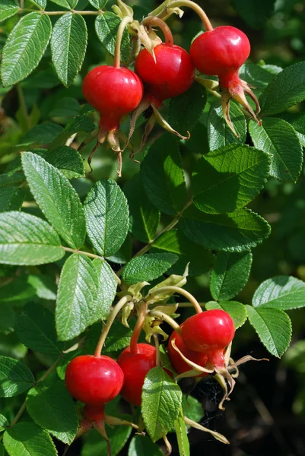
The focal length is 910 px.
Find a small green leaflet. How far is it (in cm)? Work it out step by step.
Location: (55, 198)
Edge pixels: (27, 152), (83, 243)
Apparent span = sqrt((83 - 27)**2 + (243 - 152)**2) = 107 px
Physical span ~ 4.0 cm
Distance = focal length * physical span / apparent span = 910 * 4.0 / 107 = 34.0 cm
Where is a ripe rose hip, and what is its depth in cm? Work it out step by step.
Location: (93, 379)
Edge pixels: (65, 376), (122, 382)
Apparent span = sqrt((122 - 65)**2 + (382 - 376)**2) = 57 px
Physical span ~ 2.2 cm
Distance = focal length * physical span / apparent span = 910 * 2.2 / 57 = 35.1 cm
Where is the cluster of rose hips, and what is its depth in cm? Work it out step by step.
Location: (166, 80)
Edge pixels: (93, 106), (249, 49)
Apparent span = sqrt((249 - 93)**2 + (106 - 49)**2) = 166 px
Physical span ~ 6.6 cm
Distance = focal length * physical span / apparent span = 910 * 6.6 / 166 = 36.2 cm
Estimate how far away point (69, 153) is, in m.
0.378
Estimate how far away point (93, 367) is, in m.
0.341
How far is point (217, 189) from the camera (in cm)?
38.9
